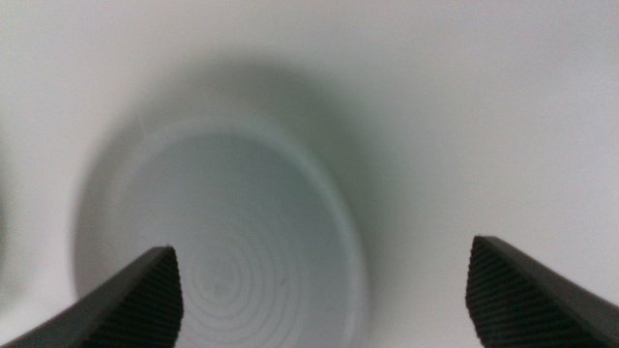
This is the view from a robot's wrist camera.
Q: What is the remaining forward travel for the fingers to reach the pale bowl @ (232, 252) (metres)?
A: 0.105 metres or so.
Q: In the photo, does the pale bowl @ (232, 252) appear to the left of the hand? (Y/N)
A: Y.
